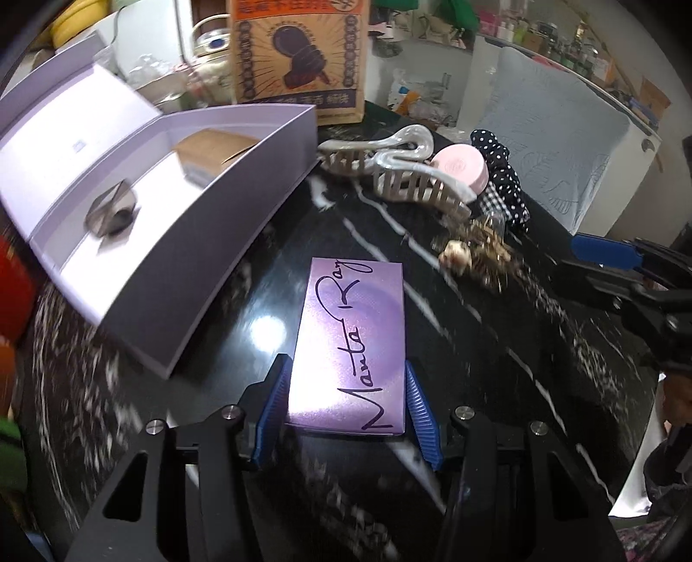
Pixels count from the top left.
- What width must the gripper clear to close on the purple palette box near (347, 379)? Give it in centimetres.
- 4.8 centimetres
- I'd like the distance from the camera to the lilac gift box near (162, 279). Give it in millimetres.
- 103 millimetres
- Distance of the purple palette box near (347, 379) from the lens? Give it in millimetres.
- 106 millimetres
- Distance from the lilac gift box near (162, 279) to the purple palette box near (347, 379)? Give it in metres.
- 0.096 metres
